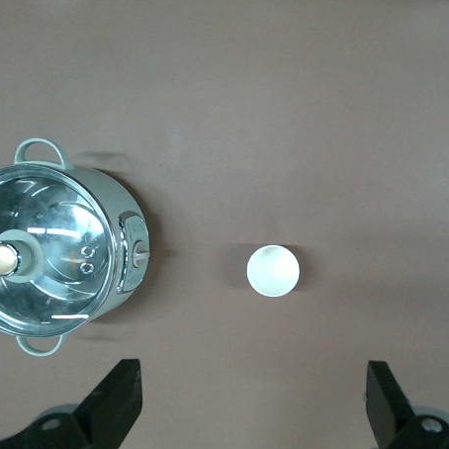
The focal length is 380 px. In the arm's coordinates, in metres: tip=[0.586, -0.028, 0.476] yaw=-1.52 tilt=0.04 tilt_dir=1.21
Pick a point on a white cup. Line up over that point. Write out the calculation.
White cup: pixel (273, 266)
Spot straight below the gripper: (281, 259)
Gap right in the picture ≈ -0.013 m
Gap up in the picture ≈ -0.010 m
Picture right, in the arm's axes = (cos(yaw), sin(yaw)) = (cos(-1.52), sin(-1.52)) = (0.051, -0.999)
Picture up, in the arm's axes = (-sin(yaw), cos(yaw)) = (0.999, 0.051)
Move = gap right * picture right + gap up * picture up = -0.013 * (0.051, -0.999) + (-0.010) * (0.999, 0.051) = (-0.011, 0.012) m
Target = tip + move = (0.586, -0.028) + (-0.011, 0.012) = (0.575, -0.016) m
Distance to move = sqrt((-0.011)^2 + 0.012^2) = 0.016 m
Lined up to begin with (within 0.02 m)? 0.016 < 0.02, so yes
